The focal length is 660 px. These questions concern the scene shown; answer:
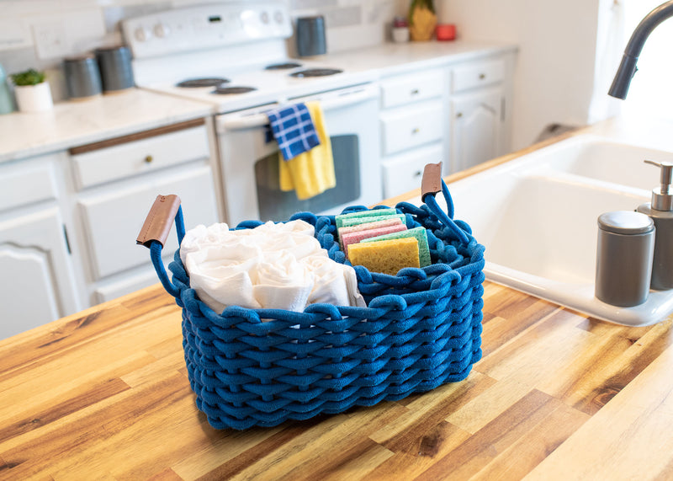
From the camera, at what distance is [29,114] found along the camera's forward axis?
2.39m

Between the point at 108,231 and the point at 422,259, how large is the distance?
162 centimetres

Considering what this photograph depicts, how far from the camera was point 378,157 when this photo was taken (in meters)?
2.87

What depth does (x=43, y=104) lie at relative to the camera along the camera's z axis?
7.92ft

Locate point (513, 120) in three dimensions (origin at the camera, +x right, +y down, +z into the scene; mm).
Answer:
(914, -621, 3416)

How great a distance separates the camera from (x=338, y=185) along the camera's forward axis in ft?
8.98

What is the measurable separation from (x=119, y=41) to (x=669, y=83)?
88.5 inches

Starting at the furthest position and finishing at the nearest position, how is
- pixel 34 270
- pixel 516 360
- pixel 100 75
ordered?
pixel 100 75
pixel 34 270
pixel 516 360

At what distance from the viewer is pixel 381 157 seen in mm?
2934

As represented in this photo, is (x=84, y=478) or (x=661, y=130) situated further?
(x=661, y=130)

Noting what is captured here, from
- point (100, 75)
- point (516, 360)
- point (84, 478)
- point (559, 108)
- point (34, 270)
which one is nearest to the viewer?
point (84, 478)

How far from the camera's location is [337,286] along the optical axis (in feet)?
2.31

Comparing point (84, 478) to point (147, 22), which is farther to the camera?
point (147, 22)

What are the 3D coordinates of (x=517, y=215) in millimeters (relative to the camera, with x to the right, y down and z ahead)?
(480, -67, 1750)

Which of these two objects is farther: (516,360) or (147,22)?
(147,22)

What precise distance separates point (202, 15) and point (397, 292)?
242cm

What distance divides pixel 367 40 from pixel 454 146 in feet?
2.57

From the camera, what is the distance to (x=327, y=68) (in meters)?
2.86

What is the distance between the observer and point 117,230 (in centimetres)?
219

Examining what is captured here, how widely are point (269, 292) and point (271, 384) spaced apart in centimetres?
10

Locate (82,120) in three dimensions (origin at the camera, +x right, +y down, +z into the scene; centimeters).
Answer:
(-86, -41, 224)

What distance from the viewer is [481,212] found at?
1.64 meters

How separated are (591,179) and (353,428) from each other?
1.28 meters
